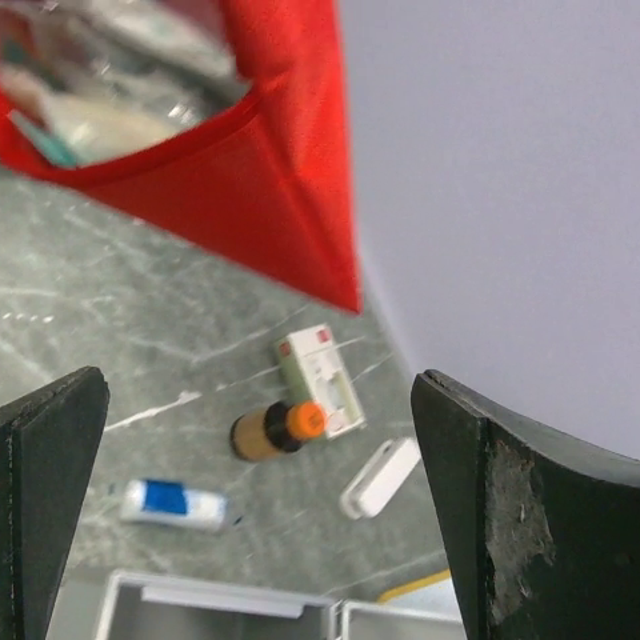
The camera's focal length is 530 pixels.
sideways offset of the small white bottle located at x=151, y=500 from fingertips:
9.3 cm to the left.
the red pouch located at x=251, y=186 lateral offset from jaws:
0.5 cm to the left.
the red pouch located at x=251, y=186 approach depth from fingertips:
4.5 cm.
